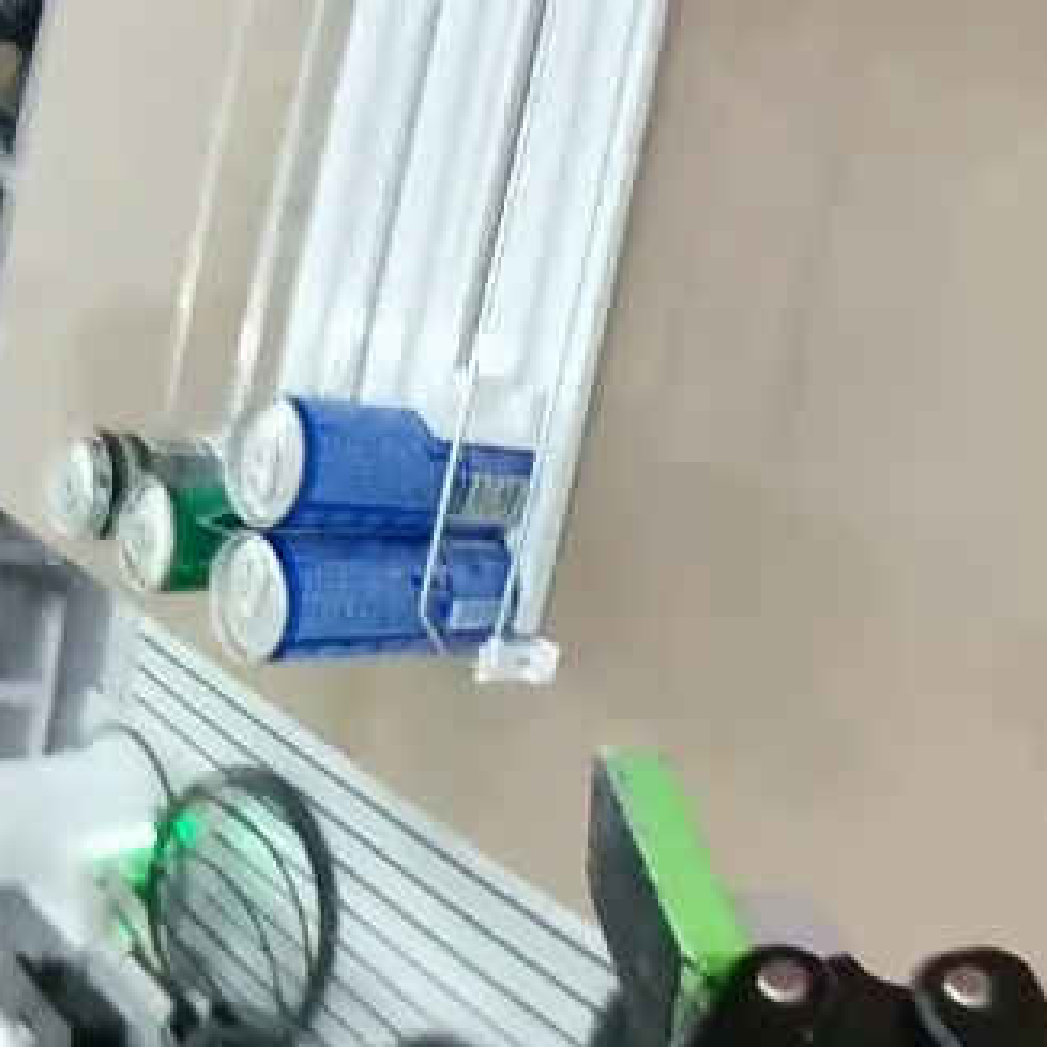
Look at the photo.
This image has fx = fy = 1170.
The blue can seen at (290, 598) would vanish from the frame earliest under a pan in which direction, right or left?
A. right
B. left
A.
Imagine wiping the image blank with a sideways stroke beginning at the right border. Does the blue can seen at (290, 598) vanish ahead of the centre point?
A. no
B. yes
A.
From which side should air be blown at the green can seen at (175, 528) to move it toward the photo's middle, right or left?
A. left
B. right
A.
